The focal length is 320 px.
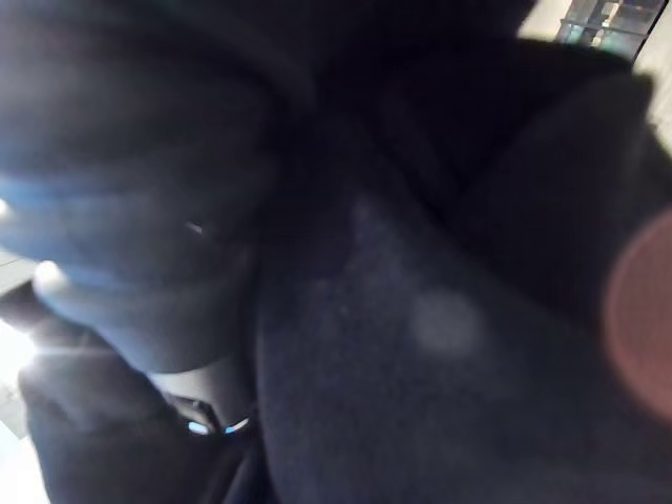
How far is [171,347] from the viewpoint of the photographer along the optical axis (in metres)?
0.065

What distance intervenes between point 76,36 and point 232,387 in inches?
2.72

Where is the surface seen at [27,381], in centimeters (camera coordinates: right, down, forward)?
(-7.6, 3.0, 7.9)

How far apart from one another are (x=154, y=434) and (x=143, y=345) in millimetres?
33

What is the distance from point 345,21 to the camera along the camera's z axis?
0.054 m

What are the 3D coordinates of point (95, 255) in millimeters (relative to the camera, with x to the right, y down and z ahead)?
(-37, -1, 50)

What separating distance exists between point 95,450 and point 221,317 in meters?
0.050

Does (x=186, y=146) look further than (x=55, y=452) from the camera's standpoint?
No

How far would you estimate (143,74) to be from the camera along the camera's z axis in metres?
0.042

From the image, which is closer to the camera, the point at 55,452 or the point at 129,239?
the point at 129,239

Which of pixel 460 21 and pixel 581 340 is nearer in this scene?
pixel 581 340

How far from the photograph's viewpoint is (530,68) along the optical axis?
0.060m

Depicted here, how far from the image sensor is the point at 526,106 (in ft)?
0.193

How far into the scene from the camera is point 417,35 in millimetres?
65

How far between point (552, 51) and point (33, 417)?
0.142m

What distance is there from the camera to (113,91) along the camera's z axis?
41 mm

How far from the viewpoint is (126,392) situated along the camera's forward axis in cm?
8.0

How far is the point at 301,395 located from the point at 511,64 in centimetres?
7.4

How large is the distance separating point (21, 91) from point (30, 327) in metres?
0.070

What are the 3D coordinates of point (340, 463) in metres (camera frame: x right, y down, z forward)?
(0.002, 0.031, 0.049)

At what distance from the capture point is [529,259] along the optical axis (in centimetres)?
5.0
